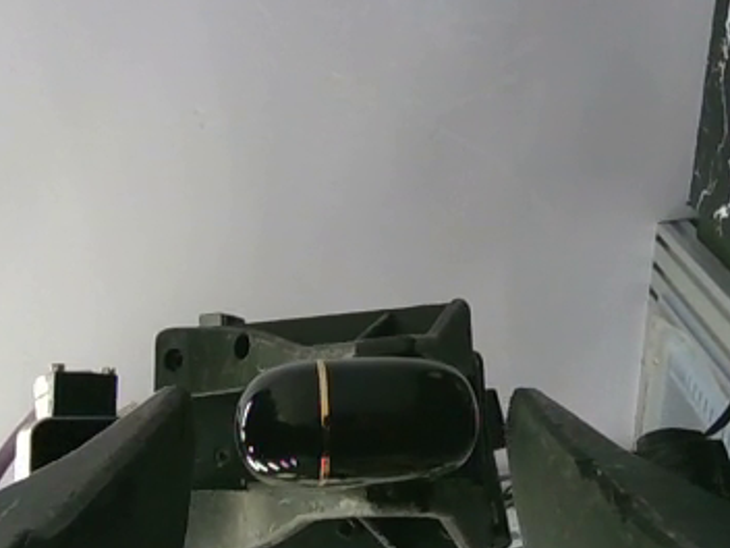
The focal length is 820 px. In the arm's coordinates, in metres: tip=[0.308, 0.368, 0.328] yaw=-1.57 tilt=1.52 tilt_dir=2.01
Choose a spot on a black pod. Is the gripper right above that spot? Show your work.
Black pod: at (320, 422)
Where the gripper would land: (344, 390)
Gap right in the picture ≈ 0.007 m (as if seen from straight overhead; perspective puts the point's pixel left of the landing spot)
Gap up in the picture ≈ 0.012 m (as if seen from straight overhead; perspective puts the point's pixel below the landing spot)
Picture right, in the arm's axes = (cos(yaw), sin(yaw)) = (cos(-1.57), sin(-1.57)) = (0.001, -1.000)
Picture up, in the arm's axes = (-sin(yaw), cos(yaw)) = (1.000, 0.001)
Move = gap right × picture right + gap up × picture up = 0.007 × (0.001, -1.000) + 0.012 × (1.000, 0.001) = (0.012, -0.007) m
Target = tip + move = (0.308, 0.368) + (0.012, -0.007) = (0.320, 0.361) m
Distance to move = √(0.012² + (-0.007)²) = 0.014 m
Lined up (within 0.02 m)? 0.014 < 0.02, so yes
